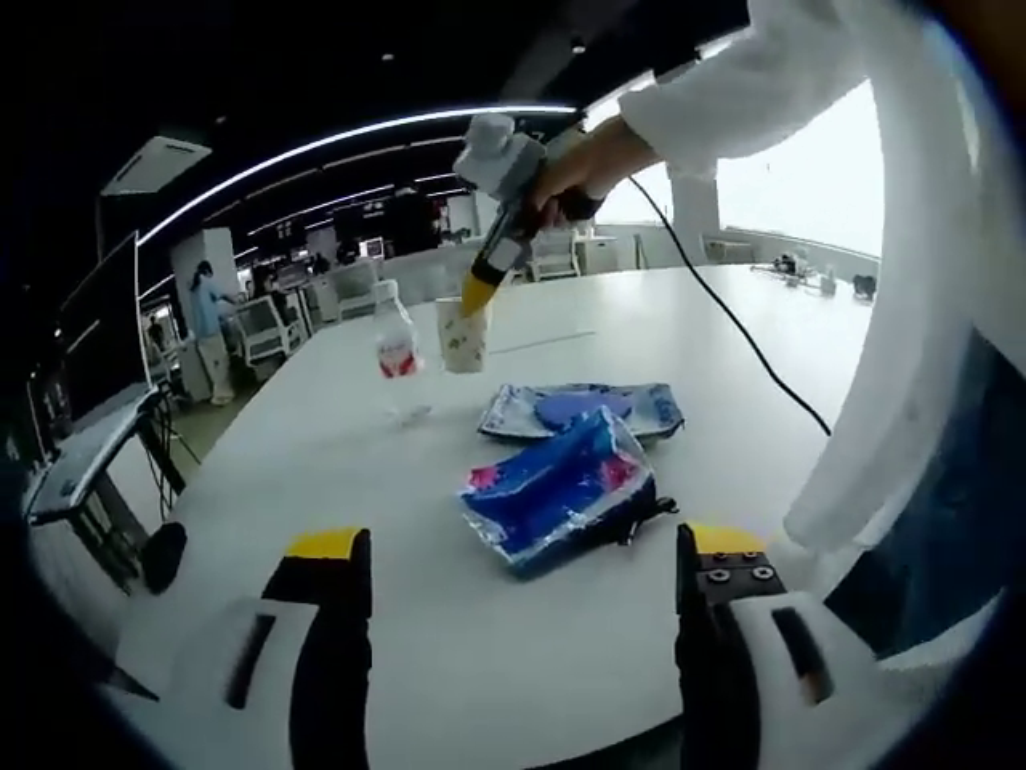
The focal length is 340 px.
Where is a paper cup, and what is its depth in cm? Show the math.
Position in the image: (460, 336)
Edge pixels: (440, 336), (486, 336)
Span in pixels = 486 - 440 = 46 px
True span ≈ 5.2 cm
Depth = focal length · true span / span in pixels = 340 · 5.2 / 46 = 38.4 cm
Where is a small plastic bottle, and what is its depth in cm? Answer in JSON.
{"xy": [401, 361], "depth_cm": 38.2}
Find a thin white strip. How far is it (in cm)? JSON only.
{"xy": [440, 116], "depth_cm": 312.3}
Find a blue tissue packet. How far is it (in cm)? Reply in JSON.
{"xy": [533, 504], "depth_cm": 23.7}
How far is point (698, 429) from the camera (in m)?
0.329
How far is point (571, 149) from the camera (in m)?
0.247
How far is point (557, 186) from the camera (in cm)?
26.7
